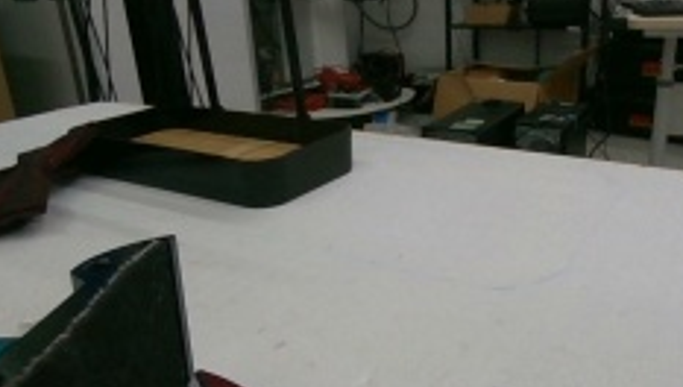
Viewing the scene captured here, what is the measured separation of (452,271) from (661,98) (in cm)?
163.1

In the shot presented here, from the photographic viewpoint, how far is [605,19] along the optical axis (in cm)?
285.6

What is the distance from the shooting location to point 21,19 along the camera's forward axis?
2.288m

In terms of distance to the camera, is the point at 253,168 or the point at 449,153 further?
the point at 449,153

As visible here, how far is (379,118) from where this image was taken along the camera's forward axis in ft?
10.060

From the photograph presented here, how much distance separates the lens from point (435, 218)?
0.352 meters

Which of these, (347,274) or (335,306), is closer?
(335,306)

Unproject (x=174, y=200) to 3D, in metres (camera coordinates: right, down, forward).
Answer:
(-0.103, 0.005, 0.414)

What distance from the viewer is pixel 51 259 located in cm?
34.3

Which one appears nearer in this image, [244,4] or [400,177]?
[400,177]

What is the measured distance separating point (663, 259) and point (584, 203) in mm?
78

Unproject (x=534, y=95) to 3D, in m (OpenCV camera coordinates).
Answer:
(0.756, -0.382, 2.445)

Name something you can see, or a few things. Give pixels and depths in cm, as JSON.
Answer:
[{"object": "black tray", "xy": [215, 156], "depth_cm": 39.4}]

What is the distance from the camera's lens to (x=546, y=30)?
3.068m

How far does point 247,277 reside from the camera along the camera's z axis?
0.304m

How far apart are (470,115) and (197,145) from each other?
4.554 ft

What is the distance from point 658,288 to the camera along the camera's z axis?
0.258m

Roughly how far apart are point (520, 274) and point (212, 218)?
185 mm
